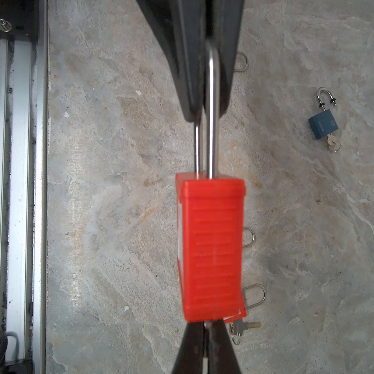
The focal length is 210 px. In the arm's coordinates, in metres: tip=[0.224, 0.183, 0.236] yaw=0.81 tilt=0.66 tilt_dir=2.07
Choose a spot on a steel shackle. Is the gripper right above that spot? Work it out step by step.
Steel shackle: at (212, 139)
Where the gripper would land: (162, 262)
Error right in the picture: about -0.003 m
Error up in the picture: about 0.065 m
Picture right, in the arm's axes = (cos(yaw), sin(yaw)) = (cos(0.81), sin(0.81)) = (0.689, 0.724)
Picture up, in the arm's axes = (-sin(yaw), cos(yaw)) = (-0.724, 0.689)
Move = error right * picture right + error up * picture up = -0.003 * (0.689, 0.724) + 0.065 * (-0.724, 0.689) = (-0.049, 0.043) m
Target = tip + move = (0.224, 0.183) + (-0.049, 0.043) = (0.175, 0.226) m
Distance to move = sqrt((-0.049)^2 + 0.043^2) = 0.065 m
Lined up (within 0.02 m)? 0.065 >= 0.02, so no
